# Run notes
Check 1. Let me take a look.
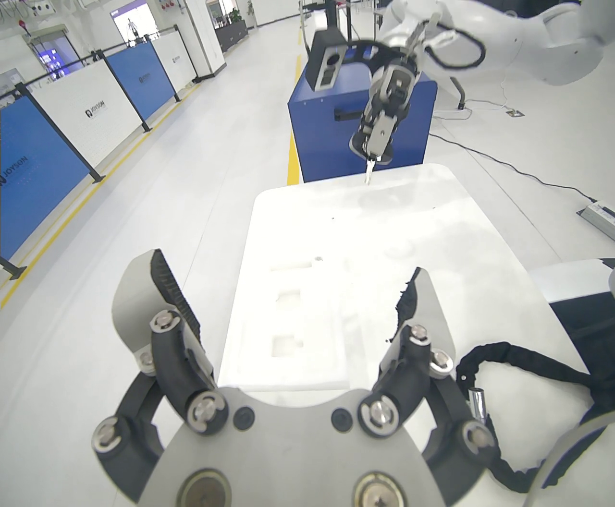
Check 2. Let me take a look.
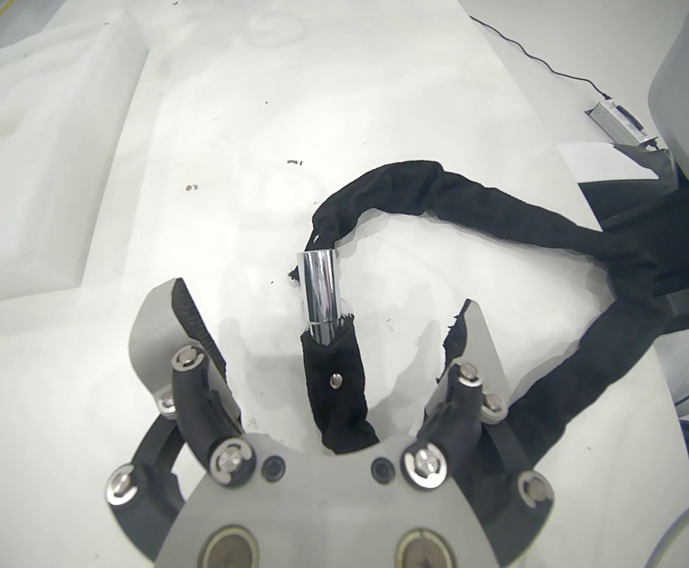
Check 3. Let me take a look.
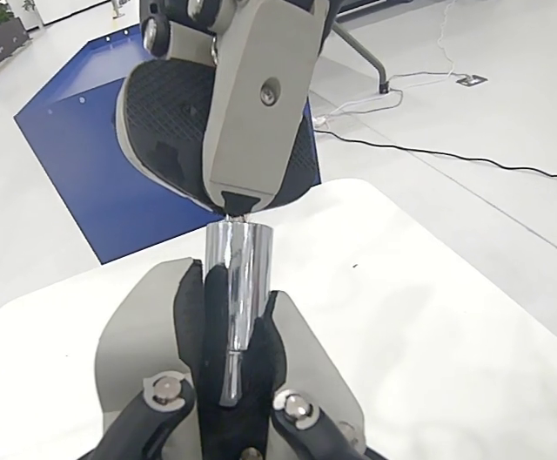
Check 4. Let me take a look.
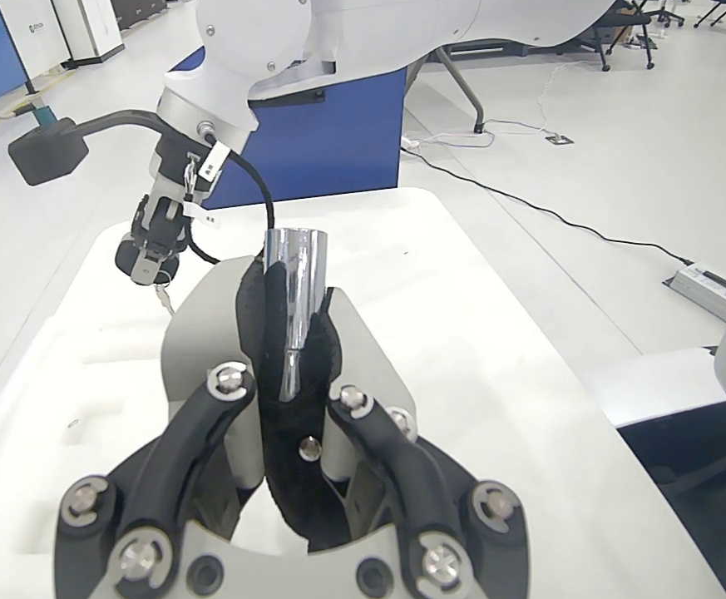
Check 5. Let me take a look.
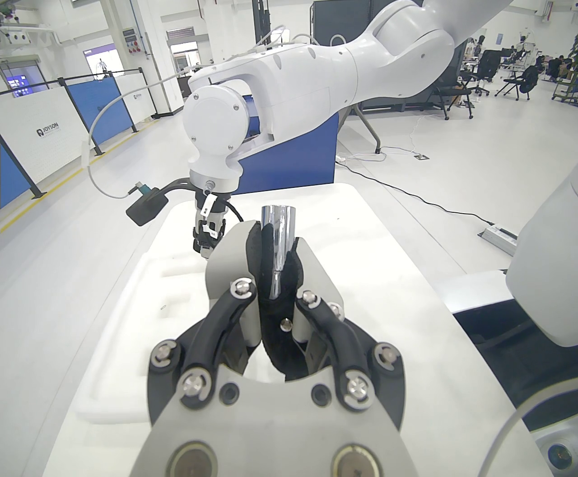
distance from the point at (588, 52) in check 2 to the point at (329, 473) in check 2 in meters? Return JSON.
{"answer_m": 2.23}
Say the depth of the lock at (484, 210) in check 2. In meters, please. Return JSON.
{"answer_m": 0.15}
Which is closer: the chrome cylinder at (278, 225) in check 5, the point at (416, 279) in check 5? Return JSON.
{"answer": "chrome cylinder at (278, 225) in check 5"}
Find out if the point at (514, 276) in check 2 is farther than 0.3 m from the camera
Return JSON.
{"answer": false}
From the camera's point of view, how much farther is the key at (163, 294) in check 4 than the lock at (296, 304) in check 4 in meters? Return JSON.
{"answer_m": 0.26}
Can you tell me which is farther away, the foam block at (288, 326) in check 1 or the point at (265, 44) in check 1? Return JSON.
{"answer": "point at (265, 44) in check 1"}
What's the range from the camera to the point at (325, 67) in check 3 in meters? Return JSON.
{"answer_m": 3.26}
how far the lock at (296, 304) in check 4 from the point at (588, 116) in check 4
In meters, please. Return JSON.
{"answer_m": 3.31}
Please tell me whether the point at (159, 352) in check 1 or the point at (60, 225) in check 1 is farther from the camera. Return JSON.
{"answer": "point at (60, 225) in check 1"}
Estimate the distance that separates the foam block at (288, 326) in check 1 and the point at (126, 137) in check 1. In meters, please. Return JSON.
{"answer_m": 4.30}
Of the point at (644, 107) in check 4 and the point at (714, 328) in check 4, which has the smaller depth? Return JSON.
{"answer": "point at (714, 328) in check 4"}
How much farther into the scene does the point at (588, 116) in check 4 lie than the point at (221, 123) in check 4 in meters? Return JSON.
{"answer_m": 2.53}
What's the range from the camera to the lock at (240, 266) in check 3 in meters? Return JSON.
{"answer_m": 0.11}
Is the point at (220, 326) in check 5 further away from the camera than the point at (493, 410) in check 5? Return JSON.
{"answer": false}
